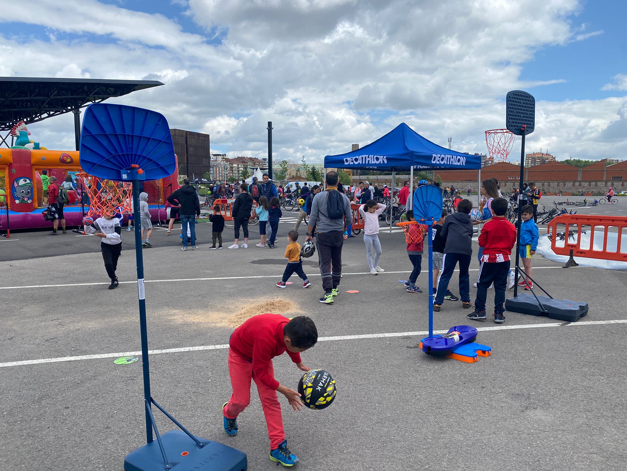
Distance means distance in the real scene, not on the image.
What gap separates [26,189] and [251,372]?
16.9 meters

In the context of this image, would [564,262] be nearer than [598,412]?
No

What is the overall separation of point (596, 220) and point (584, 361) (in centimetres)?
663

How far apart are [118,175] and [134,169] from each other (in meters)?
0.12

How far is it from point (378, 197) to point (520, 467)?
814 inches

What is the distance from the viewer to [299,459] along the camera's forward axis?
121 inches

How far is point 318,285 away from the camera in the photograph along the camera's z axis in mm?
8336

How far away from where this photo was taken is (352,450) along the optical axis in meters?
3.16

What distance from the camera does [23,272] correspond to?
943 centimetres

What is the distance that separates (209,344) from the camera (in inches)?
205

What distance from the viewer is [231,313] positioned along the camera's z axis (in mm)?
6473

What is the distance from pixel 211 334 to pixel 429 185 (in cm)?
315

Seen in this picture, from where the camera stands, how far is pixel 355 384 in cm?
418

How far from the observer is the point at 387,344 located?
522 centimetres

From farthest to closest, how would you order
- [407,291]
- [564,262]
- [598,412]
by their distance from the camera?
[564,262]
[407,291]
[598,412]

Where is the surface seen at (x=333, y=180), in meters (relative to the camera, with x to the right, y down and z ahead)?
(0.31, -0.85, 6.92)

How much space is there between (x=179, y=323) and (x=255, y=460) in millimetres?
3275

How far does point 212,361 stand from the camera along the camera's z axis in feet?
15.4

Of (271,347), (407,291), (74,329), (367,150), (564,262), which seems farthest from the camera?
(367,150)

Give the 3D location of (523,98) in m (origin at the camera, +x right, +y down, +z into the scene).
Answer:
(3.45, -2.25, 7.39)

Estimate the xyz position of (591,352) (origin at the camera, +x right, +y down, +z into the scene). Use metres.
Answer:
(3.04, 1.28, 4.91)

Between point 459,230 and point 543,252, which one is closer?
point 459,230

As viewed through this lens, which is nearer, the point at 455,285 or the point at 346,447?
the point at 346,447
